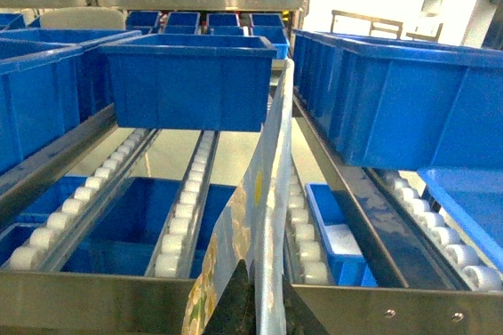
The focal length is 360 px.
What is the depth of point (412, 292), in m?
0.300
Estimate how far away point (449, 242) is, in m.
0.398
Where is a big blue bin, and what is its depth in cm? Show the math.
Position in the image: (221, 71)
Endpoints: (112, 79), (268, 84)
Size in the image = sqrt((268 - 112)^2 + (84 - 79)^2) = 156 px
Physical size: about 31.2 cm
Distance from the camera = focal length * physical size / size in the image = 360 * 31.2 / 156 = 72.0 cm
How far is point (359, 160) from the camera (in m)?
0.531
